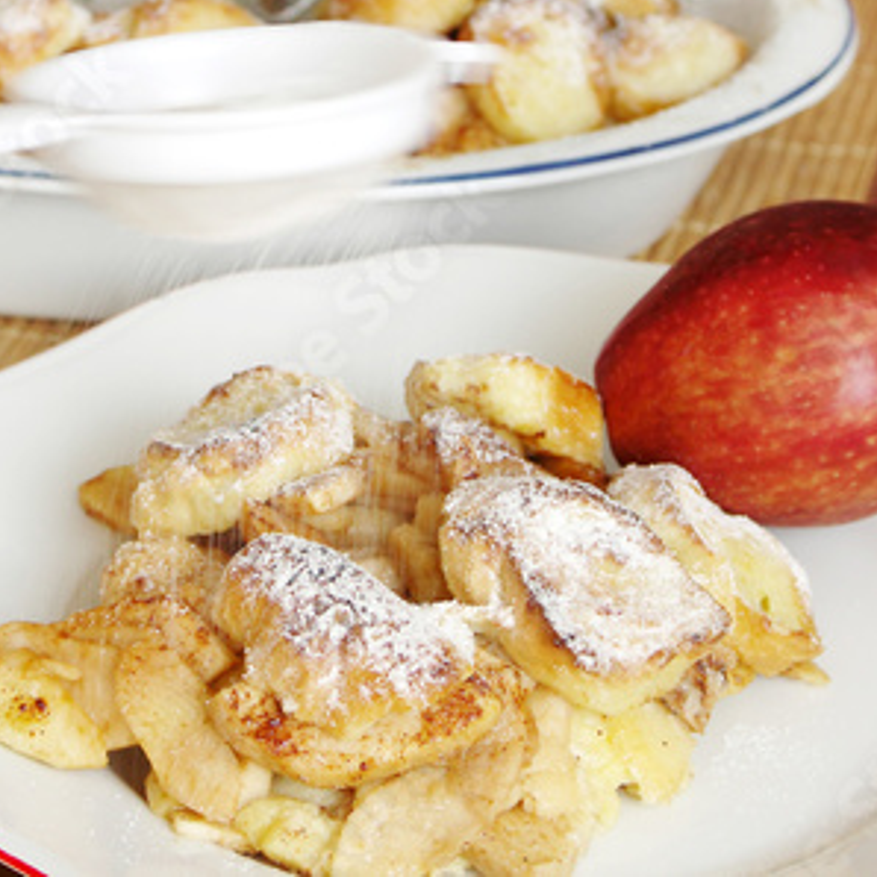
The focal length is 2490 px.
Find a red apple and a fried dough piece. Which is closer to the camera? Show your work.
Red apple: at (793, 366), depth ≈ 50.9 cm
Fried dough piece: at (366, 743), depth ≈ 42.3 cm
Comparison: 42.3 < 50.9
Closer to the camera: fried dough piece
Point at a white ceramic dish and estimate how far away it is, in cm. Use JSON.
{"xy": [439, 195], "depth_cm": 59.1}
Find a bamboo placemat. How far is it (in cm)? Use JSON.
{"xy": [748, 178], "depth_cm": 69.9}
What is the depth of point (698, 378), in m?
0.515
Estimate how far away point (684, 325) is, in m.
0.521
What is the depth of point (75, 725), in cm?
44.5
